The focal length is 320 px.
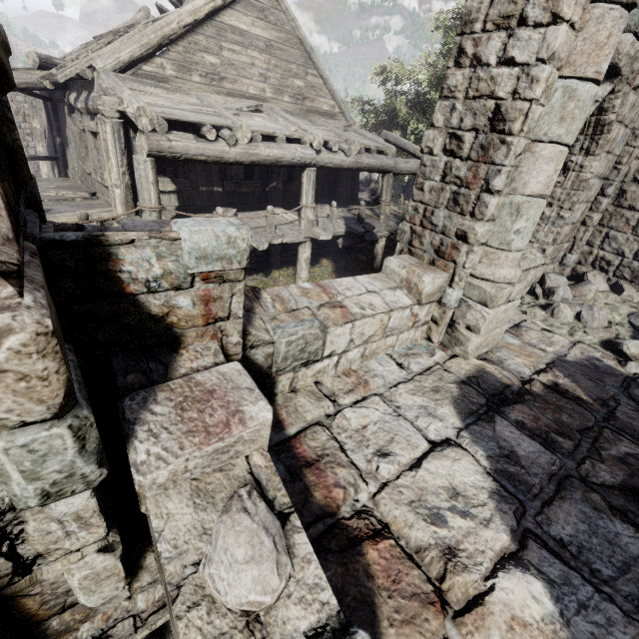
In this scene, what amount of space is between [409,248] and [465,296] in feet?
3.83

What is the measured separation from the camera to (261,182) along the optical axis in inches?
421

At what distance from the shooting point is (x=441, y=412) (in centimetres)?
394

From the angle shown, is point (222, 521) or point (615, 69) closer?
point (222, 521)

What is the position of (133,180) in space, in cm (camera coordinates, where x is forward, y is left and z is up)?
(844, 492, 368)

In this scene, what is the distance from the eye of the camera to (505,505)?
9.85 feet

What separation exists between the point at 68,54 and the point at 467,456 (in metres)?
18.0

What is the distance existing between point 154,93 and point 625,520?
11128 mm

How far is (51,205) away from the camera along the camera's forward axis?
28.1 feet

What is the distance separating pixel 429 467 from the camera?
3.24m

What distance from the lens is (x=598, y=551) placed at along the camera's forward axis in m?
2.76

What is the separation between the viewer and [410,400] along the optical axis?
404 cm

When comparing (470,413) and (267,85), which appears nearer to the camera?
(470,413)

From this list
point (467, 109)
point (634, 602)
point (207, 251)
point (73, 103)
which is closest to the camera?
point (207, 251)

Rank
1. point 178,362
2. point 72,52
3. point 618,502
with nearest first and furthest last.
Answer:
1. point 178,362
2. point 618,502
3. point 72,52

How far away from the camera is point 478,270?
458 cm

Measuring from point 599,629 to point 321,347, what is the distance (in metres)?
3.09

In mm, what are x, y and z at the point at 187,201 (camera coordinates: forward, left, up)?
(9484, 3927, 3512)

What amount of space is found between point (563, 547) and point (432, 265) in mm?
3579

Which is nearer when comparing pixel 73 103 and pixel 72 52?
pixel 73 103

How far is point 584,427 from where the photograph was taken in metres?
4.08

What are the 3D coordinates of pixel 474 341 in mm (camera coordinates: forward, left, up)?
(4816, -2340, -339)

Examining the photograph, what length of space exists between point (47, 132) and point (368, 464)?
20.7 metres
